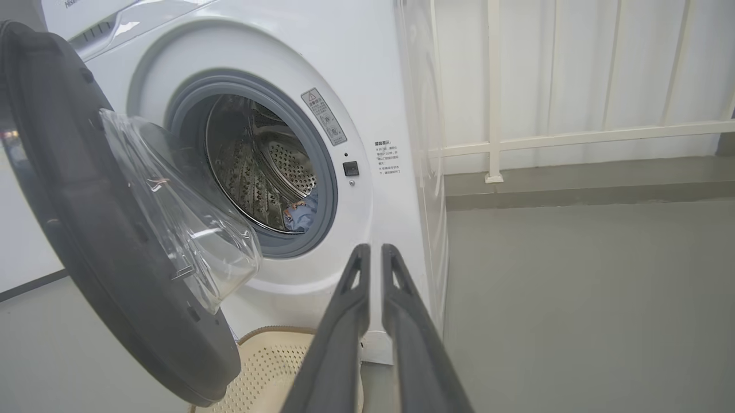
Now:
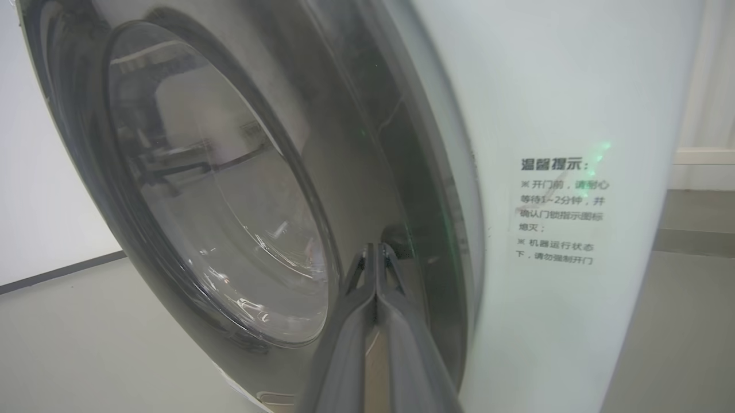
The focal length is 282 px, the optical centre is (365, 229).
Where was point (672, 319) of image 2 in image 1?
[501, 247]
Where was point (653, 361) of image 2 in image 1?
[489, 269]
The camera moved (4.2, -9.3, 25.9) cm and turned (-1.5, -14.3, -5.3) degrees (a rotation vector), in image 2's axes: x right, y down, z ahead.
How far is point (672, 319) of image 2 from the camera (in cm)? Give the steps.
In image 1: (501, 247)
Lens distortion: too large to triangulate
Depth by eye ~ 53.7 cm
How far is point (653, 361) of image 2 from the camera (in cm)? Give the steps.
In image 1: (489, 269)
Lens distortion: too large to triangulate
Depth by eye ~ 47.9 cm
